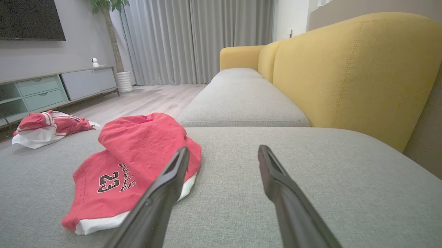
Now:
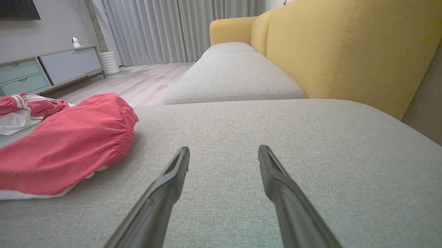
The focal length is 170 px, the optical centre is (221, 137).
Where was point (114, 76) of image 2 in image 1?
[127, 94]
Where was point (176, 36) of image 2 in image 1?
[188, 60]
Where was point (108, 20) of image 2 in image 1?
[127, 43]
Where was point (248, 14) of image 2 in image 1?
[256, 42]
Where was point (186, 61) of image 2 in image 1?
[196, 83]
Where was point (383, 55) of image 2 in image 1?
[382, 90]
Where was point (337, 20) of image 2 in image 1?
[339, 57]
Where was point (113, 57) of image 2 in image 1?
[128, 76]
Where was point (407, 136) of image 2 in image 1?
[404, 168]
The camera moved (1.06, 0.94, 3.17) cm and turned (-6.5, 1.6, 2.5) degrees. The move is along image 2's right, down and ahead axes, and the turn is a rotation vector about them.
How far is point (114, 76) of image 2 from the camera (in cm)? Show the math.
In image 1: (127, 94)
Lens distortion: small
Without the rotation = (127, 94) rotated by (6.5, -1.6, -2.5) degrees = (115, 76)
Disparity in x = 115 - 114 = 1 px, too small to triangulate
Depth by eye ≈ 285.6 cm
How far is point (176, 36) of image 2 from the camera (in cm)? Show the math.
In image 1: (188, 60)
Lens distortion: small
Without the rotation = (188, 60) rotated by (6.5, -1.6, -2.5) degrees = (177, 37)
Disparity in x = 177 - 176 = 1 px, too small to triangulate
Depth by eye ≈ 334.8 cm
